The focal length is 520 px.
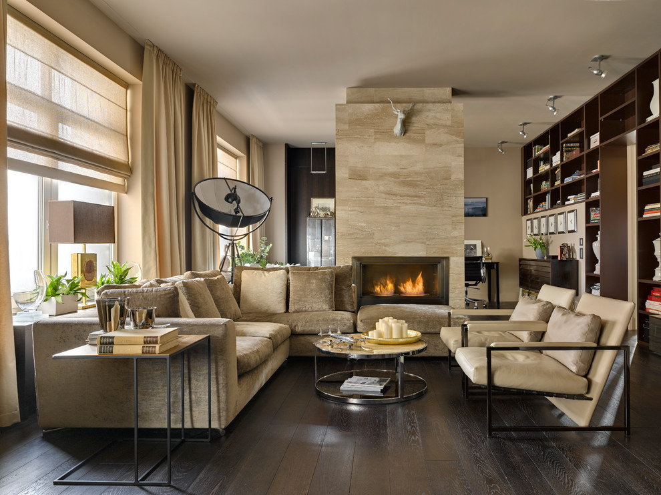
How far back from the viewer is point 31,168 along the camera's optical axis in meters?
3.53

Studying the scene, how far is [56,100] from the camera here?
3785 millimetres

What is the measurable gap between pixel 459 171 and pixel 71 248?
4.07 m

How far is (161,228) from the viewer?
500 cm

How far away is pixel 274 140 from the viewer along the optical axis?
9.33 meters

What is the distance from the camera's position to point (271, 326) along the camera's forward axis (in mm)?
4262

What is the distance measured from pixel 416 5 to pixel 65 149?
9.52 ft

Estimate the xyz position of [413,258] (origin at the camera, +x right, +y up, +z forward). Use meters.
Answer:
(0.96, -0.13, 5.98)

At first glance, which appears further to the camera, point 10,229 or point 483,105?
point 483,105

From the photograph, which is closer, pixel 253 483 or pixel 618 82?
pixel 253 483

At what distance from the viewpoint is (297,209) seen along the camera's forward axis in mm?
9844

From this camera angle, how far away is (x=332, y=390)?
3.75 meters

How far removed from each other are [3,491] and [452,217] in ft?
16.0

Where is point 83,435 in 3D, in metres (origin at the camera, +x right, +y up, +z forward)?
(-1.35, -1.03, 2.84)

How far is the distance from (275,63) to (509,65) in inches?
95.5

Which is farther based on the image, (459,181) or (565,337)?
(459,181)

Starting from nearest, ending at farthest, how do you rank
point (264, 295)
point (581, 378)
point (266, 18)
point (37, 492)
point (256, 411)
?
point (37, 492)
point (581, 378)
point (256, 411)
point (266, 18)
point (264, 295)

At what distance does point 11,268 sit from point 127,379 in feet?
4.45

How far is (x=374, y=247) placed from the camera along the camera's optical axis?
19.7 feet

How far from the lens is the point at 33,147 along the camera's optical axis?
138 inches

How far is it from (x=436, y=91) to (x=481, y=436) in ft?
14.4

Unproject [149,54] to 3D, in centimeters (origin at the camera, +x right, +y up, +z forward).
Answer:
(-167, 178, 478)

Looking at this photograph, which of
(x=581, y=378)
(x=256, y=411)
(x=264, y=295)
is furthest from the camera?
(x=264, y=295)
